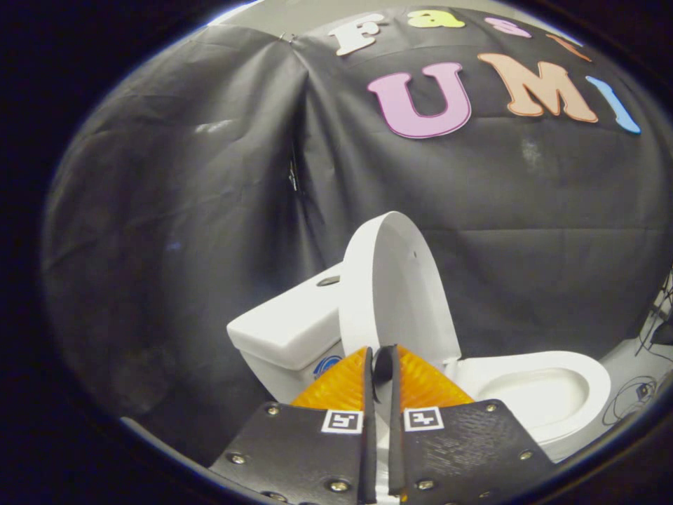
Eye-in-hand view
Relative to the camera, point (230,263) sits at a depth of 539 mm.
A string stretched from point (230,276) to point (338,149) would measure 579 mm.
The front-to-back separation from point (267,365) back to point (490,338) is 377 mm.
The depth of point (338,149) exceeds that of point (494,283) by 179 mm.
